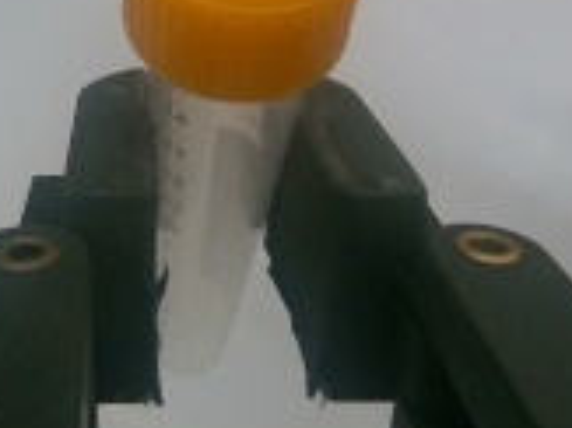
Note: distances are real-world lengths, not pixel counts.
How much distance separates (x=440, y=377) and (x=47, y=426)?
0.124ft

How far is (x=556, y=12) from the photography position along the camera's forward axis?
31.8cm

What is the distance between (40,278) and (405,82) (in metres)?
0.243

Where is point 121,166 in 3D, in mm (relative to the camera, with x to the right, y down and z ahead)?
(-15, -4, 70)

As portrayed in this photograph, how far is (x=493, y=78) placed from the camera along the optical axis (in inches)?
11.62

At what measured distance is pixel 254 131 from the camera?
0.070 m

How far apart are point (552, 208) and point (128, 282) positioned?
8.62 inches

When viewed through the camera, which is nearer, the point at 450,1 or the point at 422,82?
the point at 422,82

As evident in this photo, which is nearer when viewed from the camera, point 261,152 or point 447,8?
point 261,152

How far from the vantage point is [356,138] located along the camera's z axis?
79 mm

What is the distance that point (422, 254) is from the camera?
7.6 centimetres

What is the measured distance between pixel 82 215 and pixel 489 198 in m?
0.216

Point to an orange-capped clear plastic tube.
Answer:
(240, 54)

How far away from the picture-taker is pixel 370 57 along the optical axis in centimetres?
29.5

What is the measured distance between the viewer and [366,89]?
28.6cm

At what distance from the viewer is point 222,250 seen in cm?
8.7

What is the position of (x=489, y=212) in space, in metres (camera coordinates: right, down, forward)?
(0.065, -0.001, 0.264)
